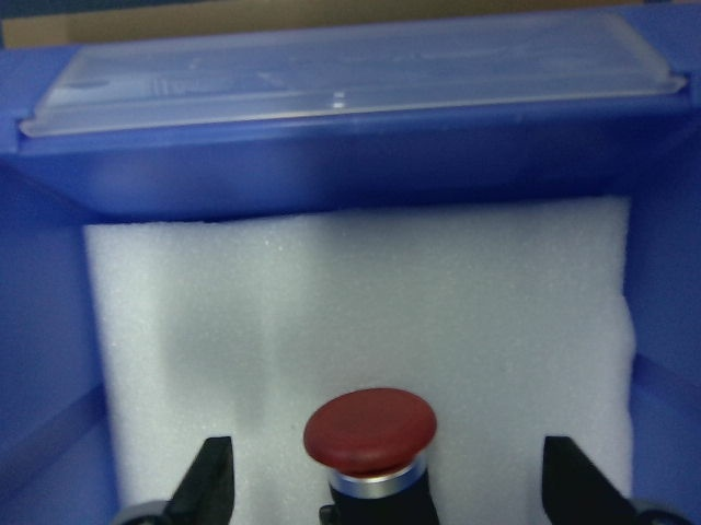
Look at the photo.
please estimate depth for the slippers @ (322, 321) not found
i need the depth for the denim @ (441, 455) no denim visible
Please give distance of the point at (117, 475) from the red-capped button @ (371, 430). 0.104 meters
